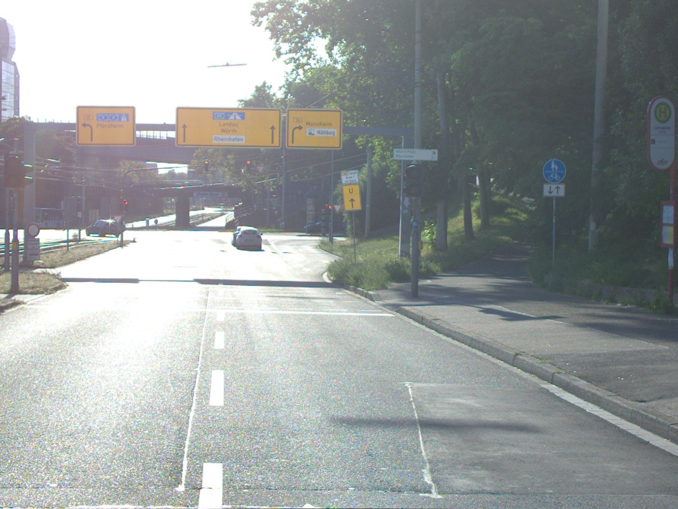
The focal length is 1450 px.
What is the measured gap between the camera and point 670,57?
92.3 feet

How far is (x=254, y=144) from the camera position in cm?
6192

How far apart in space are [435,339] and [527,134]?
56.6 ft

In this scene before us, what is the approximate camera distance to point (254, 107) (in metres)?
61.8

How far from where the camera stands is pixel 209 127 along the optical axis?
203 feet

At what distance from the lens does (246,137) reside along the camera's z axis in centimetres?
6188

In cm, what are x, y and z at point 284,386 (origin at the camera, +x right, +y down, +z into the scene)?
(-53, 127, 1404)

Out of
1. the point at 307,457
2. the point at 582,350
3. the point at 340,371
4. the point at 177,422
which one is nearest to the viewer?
the point at 307,457

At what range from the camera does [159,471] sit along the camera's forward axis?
357 inches

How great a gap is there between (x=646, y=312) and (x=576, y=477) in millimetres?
15290

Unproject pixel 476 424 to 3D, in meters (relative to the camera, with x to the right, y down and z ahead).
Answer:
(1.09, 1.34, 11.54)

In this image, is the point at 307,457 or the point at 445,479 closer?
the point at 445,479

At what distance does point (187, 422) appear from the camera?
1111cm

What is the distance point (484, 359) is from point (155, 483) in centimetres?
974

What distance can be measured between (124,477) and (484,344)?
37.7 ft

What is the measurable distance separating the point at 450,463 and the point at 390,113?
64508 mm

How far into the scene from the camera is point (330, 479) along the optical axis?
29.2 ft

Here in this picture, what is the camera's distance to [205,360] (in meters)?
16.5

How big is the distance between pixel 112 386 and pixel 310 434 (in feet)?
11.5

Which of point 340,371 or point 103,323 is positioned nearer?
point 340,371

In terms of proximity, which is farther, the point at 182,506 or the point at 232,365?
the point at 232,365

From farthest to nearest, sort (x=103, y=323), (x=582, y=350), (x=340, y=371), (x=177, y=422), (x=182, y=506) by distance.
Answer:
1. (x=103, y=323)
2. (x=582, y=350)
3. (x=340, y=371)
4. (x=177, y=422)
5. (x=182, y=506)

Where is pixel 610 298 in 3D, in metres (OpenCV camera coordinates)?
(5.38, 0.87, 28.85)
